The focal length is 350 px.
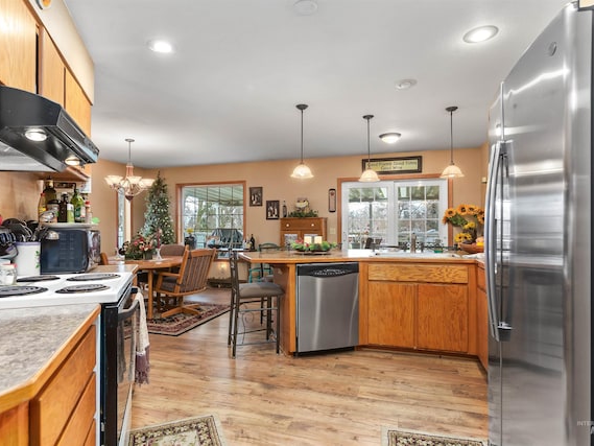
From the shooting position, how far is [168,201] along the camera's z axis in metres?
6.99

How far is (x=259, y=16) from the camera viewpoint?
7.18 ft

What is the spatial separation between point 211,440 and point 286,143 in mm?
4343

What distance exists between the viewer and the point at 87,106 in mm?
2622

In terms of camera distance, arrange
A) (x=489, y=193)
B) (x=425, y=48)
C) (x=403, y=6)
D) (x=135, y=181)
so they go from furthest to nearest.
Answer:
(x=135, y=181), (x=425, y=48), (x=403, y=6), (x=489, y=193)

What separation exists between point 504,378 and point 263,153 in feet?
17.5

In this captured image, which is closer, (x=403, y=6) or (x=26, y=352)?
(x=26, y=352)

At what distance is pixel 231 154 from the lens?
20.3 feet

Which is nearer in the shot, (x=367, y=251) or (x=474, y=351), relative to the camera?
(x=474, y=351)

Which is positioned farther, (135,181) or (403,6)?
(135,181)

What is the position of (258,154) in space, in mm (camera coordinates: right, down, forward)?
(-684, -1218, 6231)

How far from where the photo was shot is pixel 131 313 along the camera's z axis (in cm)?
157

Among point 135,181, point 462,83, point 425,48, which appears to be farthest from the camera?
point 135,181

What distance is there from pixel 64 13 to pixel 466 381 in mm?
3585

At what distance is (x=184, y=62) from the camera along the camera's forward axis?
2779 mm

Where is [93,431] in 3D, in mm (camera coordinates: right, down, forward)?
(-722, 740, 1245)

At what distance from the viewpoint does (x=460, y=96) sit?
3.56m

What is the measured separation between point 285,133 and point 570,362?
14.4 ft

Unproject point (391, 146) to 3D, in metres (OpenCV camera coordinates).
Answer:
(1.52, -1.22, 5.69)

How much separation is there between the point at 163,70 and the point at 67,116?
5.33 feet

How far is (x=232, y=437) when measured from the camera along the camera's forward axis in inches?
75.2

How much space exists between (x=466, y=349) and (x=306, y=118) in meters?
2.94

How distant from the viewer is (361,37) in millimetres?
2436
